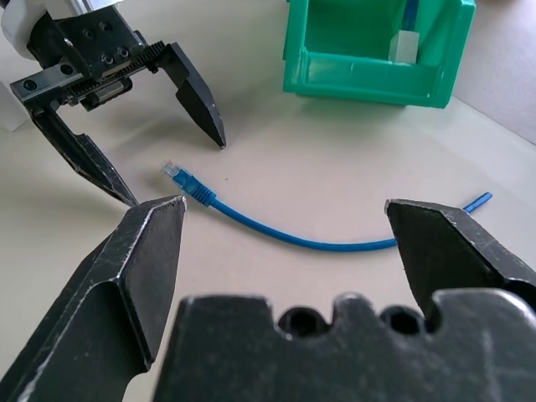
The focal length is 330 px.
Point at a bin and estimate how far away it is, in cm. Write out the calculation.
Position in the image: (368, 75)
Opposite edges: (283, 54), (462, 54)
Apparent size = 462 − 283 = 179 px
Actual size ≈ 11.5 cm
Depth = focal length × actual size / apparent size = 330 × 11.5 / 179 = 21.2 cm
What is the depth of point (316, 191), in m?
0.227
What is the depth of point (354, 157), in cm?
24.2
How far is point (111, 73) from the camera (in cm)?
20.1
